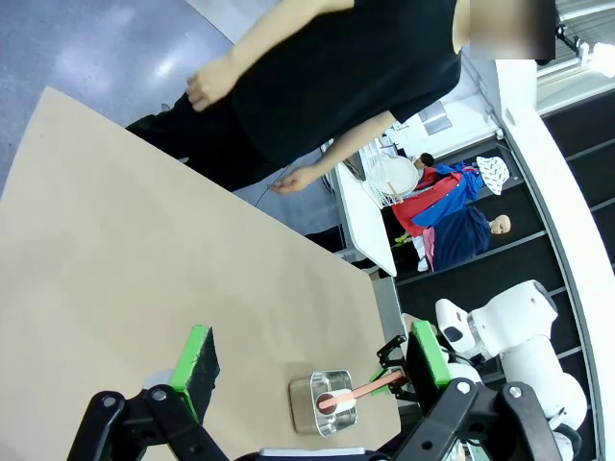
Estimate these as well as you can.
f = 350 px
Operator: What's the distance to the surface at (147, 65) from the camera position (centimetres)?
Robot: 185.8
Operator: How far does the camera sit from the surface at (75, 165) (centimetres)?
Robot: 37.2
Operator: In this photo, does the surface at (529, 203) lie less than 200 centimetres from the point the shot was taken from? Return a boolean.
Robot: False
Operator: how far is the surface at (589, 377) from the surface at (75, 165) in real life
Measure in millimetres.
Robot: 4882
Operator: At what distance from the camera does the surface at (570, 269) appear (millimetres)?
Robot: 3225
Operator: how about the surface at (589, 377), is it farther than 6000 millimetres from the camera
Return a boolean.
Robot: False
